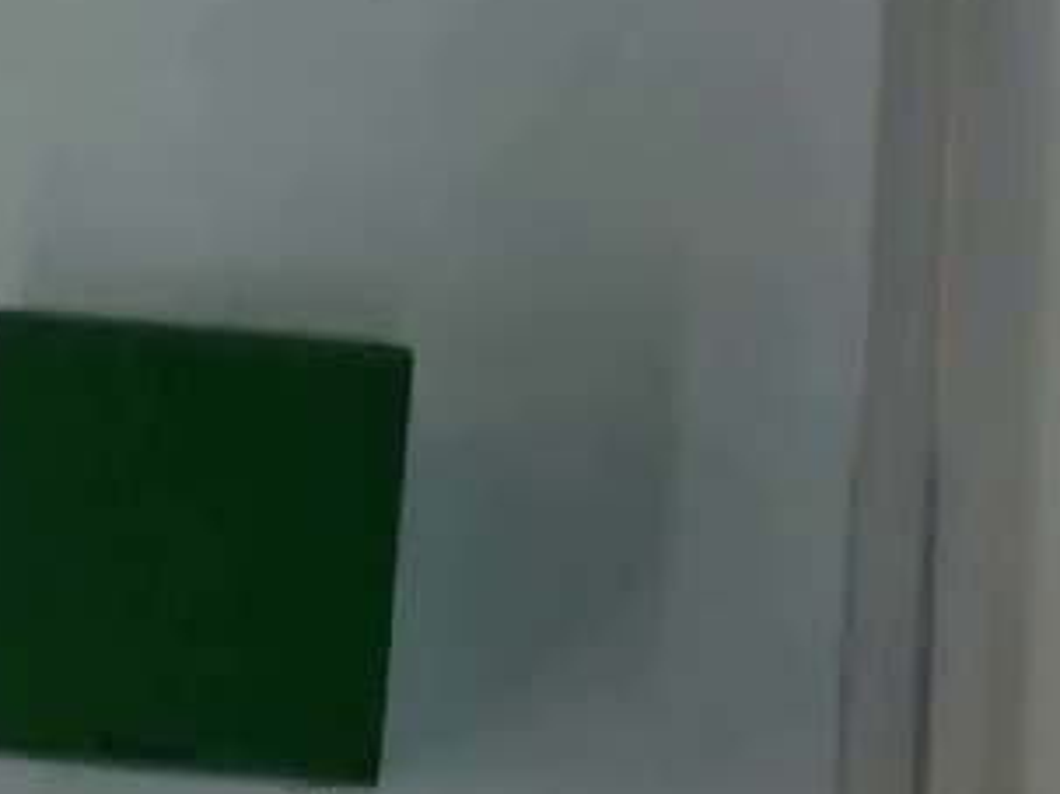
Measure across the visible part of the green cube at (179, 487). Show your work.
Actual span ≈ 4.8 cm
Edges: (154, 763), (194, 332)
Apparent span = √((194 − 154)² + (763 − 332)²) = 433 px
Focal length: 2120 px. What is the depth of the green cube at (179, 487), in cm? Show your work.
Depth = focal length × actual span / apparent span = 2120 × 4.8 / 433 = 23.5 cm
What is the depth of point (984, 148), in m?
0.291
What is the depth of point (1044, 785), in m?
0.275
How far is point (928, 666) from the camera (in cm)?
27.7
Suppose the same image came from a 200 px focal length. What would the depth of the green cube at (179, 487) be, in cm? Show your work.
Depth = focal length × actual span / apparent span = 200 × 4.8 / 433 = 2.2 cm
